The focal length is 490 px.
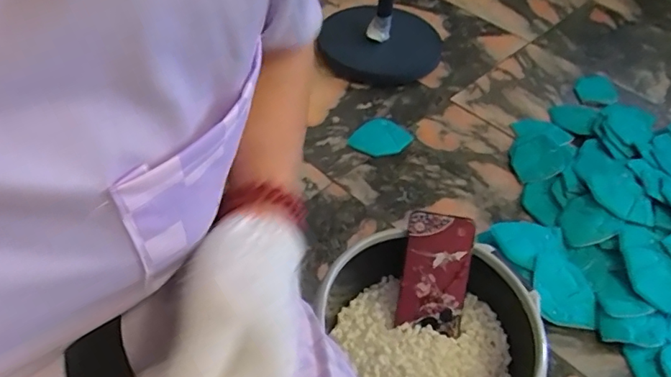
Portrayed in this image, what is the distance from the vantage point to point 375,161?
1048 mm

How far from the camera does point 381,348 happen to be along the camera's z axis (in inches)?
22.93

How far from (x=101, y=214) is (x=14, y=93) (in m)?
0.054

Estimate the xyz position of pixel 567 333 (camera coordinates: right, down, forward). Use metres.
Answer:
(0.385, 0.240, 0.817)

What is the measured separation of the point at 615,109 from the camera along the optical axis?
1167 mm

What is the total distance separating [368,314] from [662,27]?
142.7cm

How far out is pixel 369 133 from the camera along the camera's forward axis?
1114 millimetres

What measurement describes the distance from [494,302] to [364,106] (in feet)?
2.199

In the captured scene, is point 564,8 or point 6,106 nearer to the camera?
point 6,106

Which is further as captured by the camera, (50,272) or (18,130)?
(50,272)

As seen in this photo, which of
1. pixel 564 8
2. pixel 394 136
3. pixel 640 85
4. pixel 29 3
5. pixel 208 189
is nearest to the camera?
pixel 29 3

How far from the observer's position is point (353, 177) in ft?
3.384

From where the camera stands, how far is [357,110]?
1.163 m

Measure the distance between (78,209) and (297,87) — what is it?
0.200m

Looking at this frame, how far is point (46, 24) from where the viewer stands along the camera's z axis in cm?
16.7

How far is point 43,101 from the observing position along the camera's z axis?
0.173 meters

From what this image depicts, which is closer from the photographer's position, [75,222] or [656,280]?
[75,222]

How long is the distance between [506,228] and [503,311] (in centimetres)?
35.6

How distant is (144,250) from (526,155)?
98.0cm

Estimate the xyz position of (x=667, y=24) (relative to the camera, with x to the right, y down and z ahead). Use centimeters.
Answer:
(103.4, -50.9, 149.9)

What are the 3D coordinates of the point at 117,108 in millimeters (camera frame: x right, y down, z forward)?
(-82, -30, 188)

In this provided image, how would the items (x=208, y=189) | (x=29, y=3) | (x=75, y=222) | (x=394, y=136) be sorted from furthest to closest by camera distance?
1. (x=394, y=136)
2. (x=208, y=189)
3. (x=75, y=222)
4. (x=29, y=3)

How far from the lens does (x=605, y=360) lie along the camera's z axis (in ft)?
2.561
